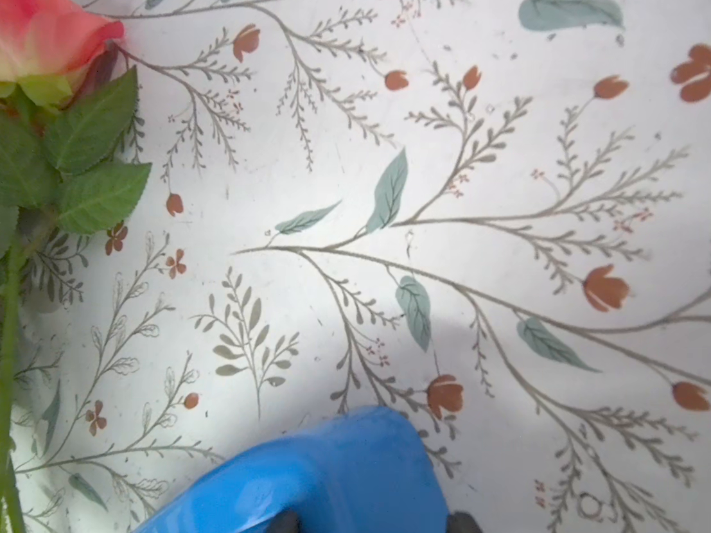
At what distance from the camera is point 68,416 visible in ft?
0.677

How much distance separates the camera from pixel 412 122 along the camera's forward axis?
15.4 centimetres

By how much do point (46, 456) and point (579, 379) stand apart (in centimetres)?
23.6

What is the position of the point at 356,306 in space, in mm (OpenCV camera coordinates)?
(1, 13, 149)

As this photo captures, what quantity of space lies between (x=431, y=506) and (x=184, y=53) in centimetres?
21.5

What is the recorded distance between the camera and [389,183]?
15.3cm

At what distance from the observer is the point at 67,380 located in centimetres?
21.2

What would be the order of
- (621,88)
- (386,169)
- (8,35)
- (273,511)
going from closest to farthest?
(273,511), (621,88), (386,169), (8,35)

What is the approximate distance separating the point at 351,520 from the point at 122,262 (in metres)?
0.169

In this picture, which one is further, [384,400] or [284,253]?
[284,253]

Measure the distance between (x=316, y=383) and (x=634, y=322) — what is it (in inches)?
3.90

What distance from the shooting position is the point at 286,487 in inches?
3.76

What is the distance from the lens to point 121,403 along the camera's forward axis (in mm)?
192

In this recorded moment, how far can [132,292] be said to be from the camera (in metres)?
0.203

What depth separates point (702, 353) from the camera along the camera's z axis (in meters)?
0.103

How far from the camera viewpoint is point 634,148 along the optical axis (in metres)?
0.120

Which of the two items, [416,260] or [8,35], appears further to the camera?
[8,35]

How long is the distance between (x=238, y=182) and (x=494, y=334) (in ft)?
0.393

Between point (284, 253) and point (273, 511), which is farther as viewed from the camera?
point (284, 253)

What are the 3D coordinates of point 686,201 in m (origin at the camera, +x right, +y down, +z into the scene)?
(0.088, -0.016, 0.111)

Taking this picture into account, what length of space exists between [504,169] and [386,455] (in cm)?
8.8

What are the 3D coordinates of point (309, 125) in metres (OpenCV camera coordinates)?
(-0.018, -0.051, 0.174)

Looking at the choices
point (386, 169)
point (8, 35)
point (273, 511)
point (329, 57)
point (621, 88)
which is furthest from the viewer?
point (8, 35)
